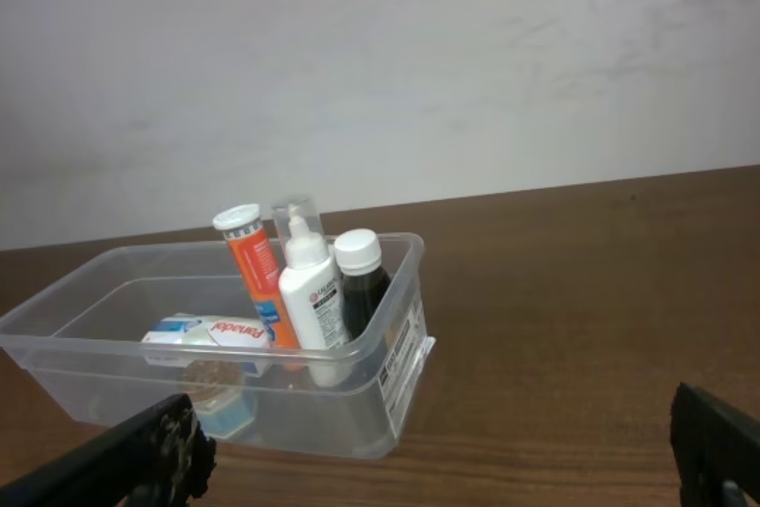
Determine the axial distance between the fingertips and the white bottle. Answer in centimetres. about 20.2 cm
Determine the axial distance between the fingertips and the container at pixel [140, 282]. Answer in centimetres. about 31.3 cm
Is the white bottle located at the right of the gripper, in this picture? no
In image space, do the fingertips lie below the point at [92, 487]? no
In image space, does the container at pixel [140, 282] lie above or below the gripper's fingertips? above
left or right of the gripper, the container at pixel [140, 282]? left
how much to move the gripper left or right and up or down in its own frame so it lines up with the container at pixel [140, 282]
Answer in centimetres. left by 26.8 cm, down by 13.7 cm
